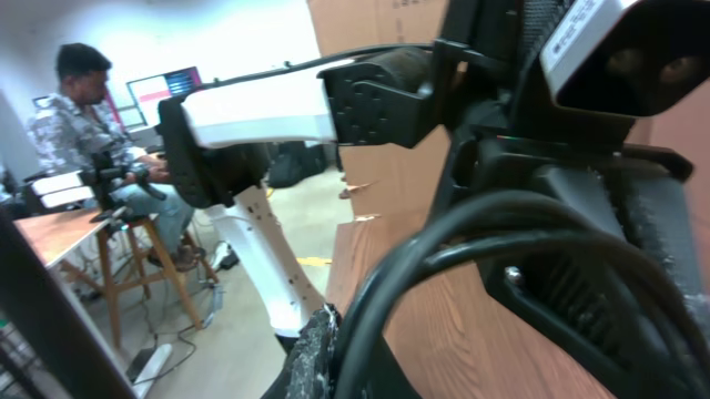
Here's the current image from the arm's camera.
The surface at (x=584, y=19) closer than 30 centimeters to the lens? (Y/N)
Y

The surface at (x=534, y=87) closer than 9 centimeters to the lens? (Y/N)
N

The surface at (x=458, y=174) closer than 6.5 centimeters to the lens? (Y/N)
N

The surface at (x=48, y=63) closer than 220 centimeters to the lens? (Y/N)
N

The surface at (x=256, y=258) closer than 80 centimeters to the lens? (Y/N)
Y

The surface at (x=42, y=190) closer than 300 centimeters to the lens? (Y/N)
Y

